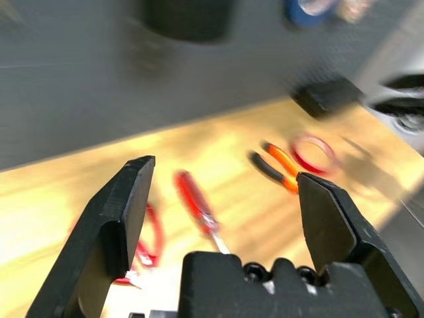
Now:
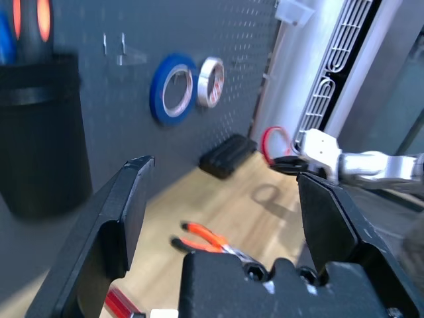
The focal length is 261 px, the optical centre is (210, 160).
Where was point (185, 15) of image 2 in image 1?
out of view
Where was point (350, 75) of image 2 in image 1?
out of view
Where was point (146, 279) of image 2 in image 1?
[217, 180]
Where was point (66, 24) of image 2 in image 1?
out of view
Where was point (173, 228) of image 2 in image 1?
[254, 144]
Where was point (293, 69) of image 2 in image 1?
out of view
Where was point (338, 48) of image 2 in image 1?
out of view
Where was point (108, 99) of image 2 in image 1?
out of view
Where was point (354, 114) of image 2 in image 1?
out of view
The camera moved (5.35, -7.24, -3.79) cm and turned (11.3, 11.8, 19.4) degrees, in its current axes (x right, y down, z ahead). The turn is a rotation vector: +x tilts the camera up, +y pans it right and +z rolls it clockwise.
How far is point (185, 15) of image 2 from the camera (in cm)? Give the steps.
In image 1: out of view, so can't triangulate
Depth ≈ 40.1 cm
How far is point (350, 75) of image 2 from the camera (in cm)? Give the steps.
In image 1: out of view, so can't triangulate
Depth ≈ 102.1 cm
